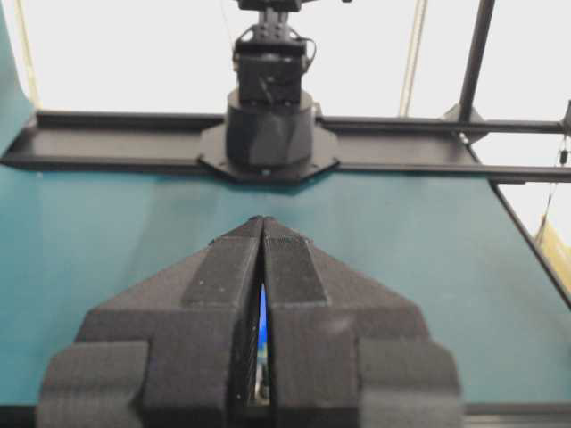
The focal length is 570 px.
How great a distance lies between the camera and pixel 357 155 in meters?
0.834

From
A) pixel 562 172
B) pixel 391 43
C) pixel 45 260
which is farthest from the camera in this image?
pixel 391 43

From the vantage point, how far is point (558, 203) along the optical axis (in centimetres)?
149.9

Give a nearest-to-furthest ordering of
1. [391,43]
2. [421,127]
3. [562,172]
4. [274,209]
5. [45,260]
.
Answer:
[45,260] < [274,209] < [562,172] < [421,127] < [391,43]

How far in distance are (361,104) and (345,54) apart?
0.156m

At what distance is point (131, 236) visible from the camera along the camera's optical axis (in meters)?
0.656

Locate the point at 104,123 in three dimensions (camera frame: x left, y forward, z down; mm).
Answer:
(284, 944, -145)

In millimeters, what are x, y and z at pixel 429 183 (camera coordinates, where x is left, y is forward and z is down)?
(-207, 760, -37)

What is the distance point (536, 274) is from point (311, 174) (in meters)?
0.301

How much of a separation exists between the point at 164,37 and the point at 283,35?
94.9cm

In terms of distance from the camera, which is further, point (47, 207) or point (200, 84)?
point (200, 84)

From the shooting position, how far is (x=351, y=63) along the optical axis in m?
1.577

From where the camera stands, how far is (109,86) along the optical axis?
157.6cm

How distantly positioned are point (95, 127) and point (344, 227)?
1.603 ft

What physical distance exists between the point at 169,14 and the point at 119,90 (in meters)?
0.255

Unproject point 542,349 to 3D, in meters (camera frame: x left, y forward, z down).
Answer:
(-0.236, 0.499, 0.123)

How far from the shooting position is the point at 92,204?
719 millimetres

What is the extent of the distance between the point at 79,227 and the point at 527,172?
595 millimetres

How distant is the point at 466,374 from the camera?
0.480 metres

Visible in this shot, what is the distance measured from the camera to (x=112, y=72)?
1556 millimetres

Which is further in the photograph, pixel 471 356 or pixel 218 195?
pixel 218 195

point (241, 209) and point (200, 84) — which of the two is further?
point (200, 84)

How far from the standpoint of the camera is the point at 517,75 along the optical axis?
1.532 metres
